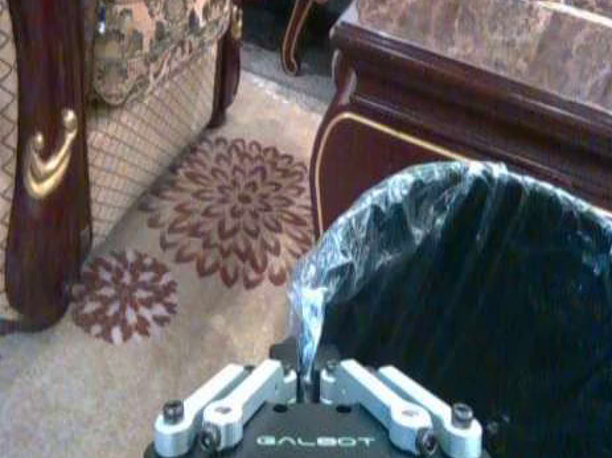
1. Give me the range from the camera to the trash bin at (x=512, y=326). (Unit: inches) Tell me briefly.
9.8 inches, roughly.
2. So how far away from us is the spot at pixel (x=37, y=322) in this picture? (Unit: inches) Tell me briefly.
The depth is 29.3 inches.
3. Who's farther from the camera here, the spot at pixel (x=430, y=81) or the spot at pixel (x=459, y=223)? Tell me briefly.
The more distant is the spot at pixel (x=430, y=81).
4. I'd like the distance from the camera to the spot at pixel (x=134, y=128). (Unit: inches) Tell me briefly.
The camera is 35.9 inches from the spot at pixel (x=134, y=128).
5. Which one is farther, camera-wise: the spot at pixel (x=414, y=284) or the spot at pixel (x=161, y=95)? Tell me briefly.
My answer is the spot at pixel (x=161, y=95).
